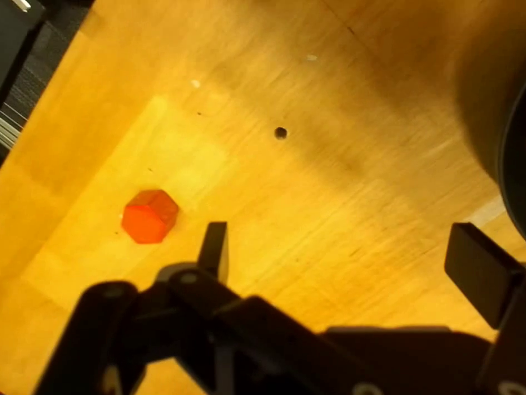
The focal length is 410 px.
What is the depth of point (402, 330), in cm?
9.6
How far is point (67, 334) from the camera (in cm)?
9.1
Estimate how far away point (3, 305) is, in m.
0.445
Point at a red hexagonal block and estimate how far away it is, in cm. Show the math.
Pixel: (152, 207)
Opposite edges: (131, 236), (170, 197)
Span in the image = sqrt((170 - 131)**2 + (236 - 197)**2) = 55 px
True span ~ 4.3 cm
Depth = focal length * true span / span in the image = 410 * 4.3 / 55 = 32.1 cm
